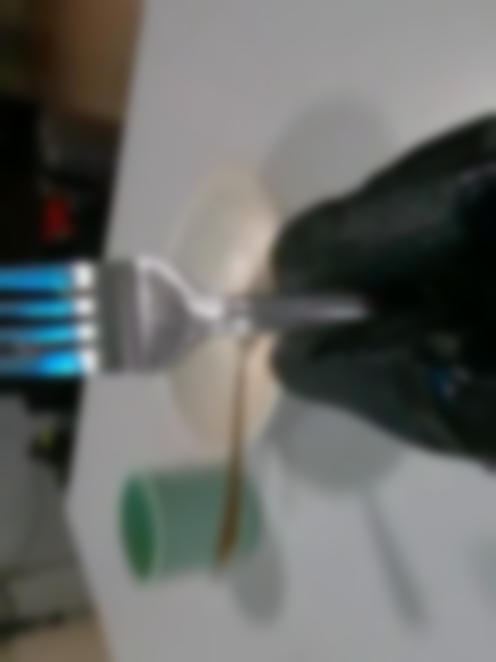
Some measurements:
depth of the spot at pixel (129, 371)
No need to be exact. 12 centimetres
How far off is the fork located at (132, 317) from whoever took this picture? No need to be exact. 12 centimetres
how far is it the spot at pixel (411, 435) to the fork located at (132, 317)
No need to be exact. 7 centimetres
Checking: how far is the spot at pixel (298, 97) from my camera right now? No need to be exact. 36 centimetres
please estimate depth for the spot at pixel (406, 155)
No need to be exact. 7 centimetres
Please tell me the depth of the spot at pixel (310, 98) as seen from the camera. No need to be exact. 35 centimetres
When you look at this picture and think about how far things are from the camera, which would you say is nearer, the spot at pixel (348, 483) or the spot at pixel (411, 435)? the spot at pixel (411, 435)
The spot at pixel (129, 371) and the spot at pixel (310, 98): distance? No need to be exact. 29 centimetres
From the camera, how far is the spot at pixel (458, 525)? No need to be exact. 25 centimetres
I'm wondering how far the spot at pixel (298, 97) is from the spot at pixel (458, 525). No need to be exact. 27 centimetres
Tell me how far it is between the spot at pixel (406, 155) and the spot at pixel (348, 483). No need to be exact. 28 centimetres
